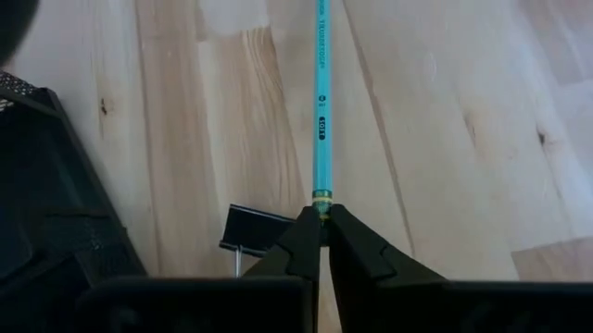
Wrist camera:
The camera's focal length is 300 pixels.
- the surface at column 396, row 77 depth value: 160 millimeters
- depth to the surface at column 521, row 220: 139 millimeters
- spatial distance the surface at column 254, row 228 to the surface at column 122, row 205: 75 millimeters
- estimated depth of the surface at column 122, row 205: 155 millimeters
- range the surface at column 554, row 192 to the surface at column 396, row 77: 94 millimeters
- extra camera distance the surface at column 416, row 67 compared to the surface at column 254, row 228: 26 millimeters
- estimated depth of the surface at column 367, row 23: 169 millimeters
